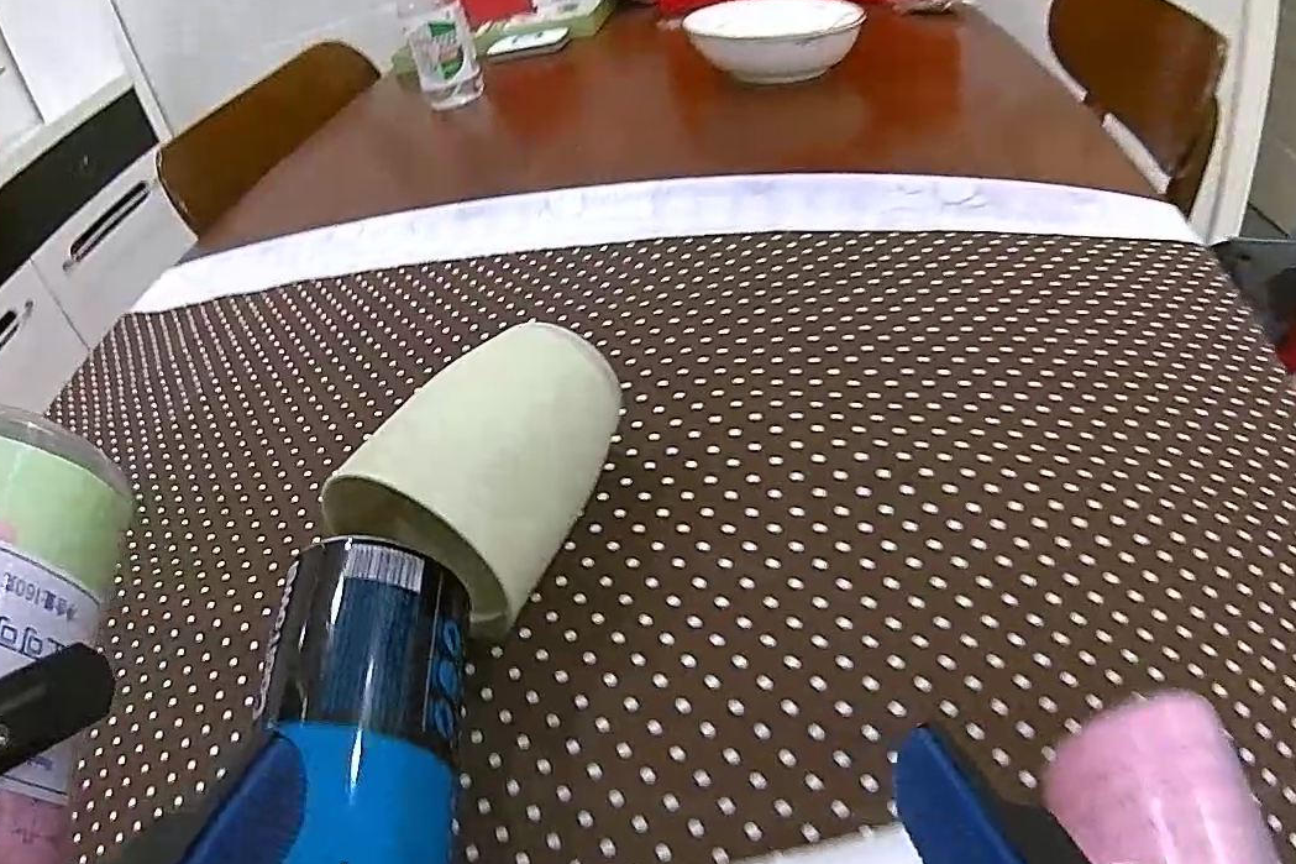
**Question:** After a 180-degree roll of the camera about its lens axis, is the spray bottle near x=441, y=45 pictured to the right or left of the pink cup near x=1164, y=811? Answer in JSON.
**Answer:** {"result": "right"}

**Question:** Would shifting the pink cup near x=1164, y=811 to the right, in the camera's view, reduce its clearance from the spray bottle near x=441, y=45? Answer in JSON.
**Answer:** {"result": "no"}

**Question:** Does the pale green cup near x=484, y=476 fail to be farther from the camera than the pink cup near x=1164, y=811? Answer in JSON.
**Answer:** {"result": "no"}

